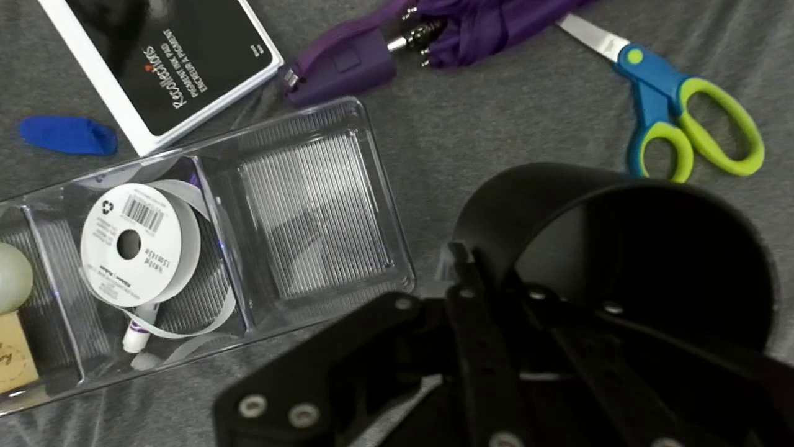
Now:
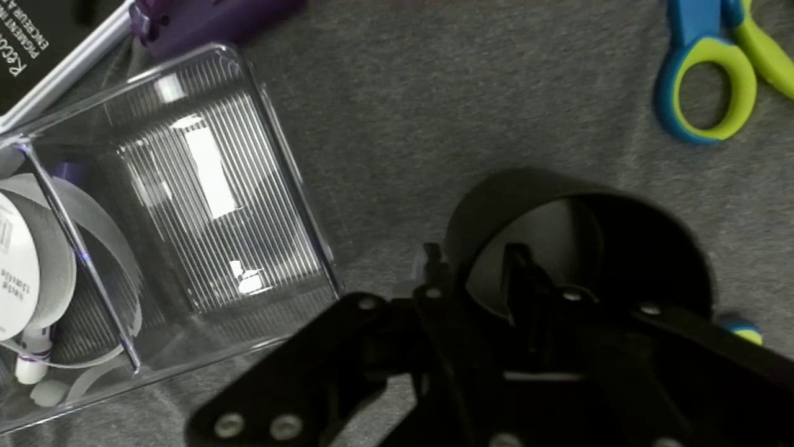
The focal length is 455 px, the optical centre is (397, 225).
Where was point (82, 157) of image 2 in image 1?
[213, 171]
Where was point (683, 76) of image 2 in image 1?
[645, 146]
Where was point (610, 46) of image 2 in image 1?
[597, 123]
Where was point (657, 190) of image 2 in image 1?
hidden
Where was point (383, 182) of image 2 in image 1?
[435, 205]
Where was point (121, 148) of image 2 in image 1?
[243, 166]
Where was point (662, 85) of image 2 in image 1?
[632, 151]
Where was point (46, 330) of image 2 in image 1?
[157, 306]
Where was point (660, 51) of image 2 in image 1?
[630, 128]
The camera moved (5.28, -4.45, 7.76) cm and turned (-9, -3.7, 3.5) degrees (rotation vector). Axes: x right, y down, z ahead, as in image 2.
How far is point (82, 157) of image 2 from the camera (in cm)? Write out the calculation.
Match in image 1: (213, 171)
Lens distortion: small
With the camera's turn undone = (213, 171) rotated by (9, 3.7, -3.5) degrees = (236, 109)
Parallax in x = 236 - 82 = 154 px
Pixels from centre = 236 - 397 = -161 px
Depth = (focal length * move right - pixels from centre * move ahead) / parallax = (455 * 5.28 - (-161) * 7.76) / 154 = (2402.4 - (-1249.36)) / 154 = 3651.76 / 154 = 23.7 cm
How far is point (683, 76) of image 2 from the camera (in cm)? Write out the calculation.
Match in image 1: (645, 146)
Lens distortion: small
With the camera's turn undone = (645, 146) rotated by (9, 3.7, -3.5) degrees = (689, 47)
Parallax in y = 47 - 76 = -29 px
Pixels from centre = 47 - 225 = -178 px
Depth = (focal length * move down - pixels from centre * move ahead) / parallax = (455 * (-4.45) - (-178) * 7.76) / (-29) = (-2024.75 - (-1381.28)) / (-29) = -643.47 / (-29) = 22.2 cm
